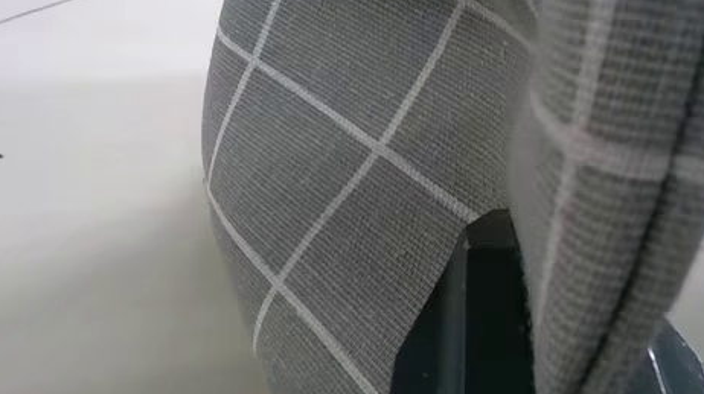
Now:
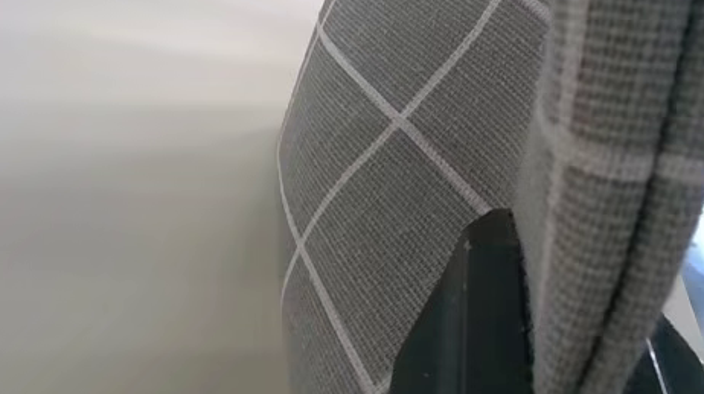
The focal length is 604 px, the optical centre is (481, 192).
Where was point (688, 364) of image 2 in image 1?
on the gripper
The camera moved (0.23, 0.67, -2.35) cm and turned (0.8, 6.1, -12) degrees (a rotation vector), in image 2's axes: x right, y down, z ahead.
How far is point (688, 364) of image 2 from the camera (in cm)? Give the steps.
In image 1: it moves with the camera, so can't triangulate
Depth by eye ~ 6.6 cm
